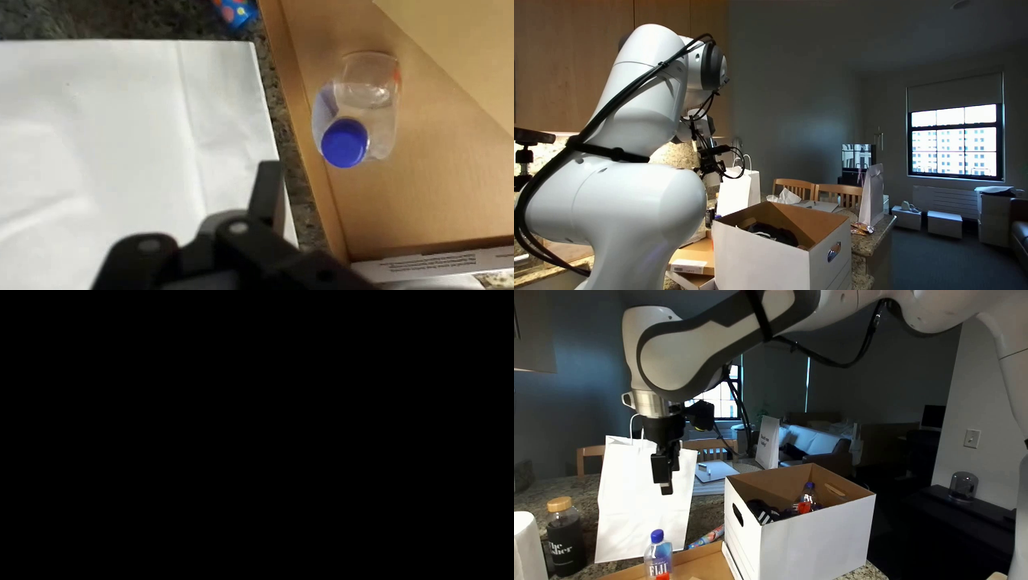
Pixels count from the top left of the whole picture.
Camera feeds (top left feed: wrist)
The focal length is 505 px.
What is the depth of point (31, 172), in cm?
21.5
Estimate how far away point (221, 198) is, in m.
0.381
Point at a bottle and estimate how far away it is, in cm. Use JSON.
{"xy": [360, 111], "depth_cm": 36.1}
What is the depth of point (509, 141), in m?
0.496
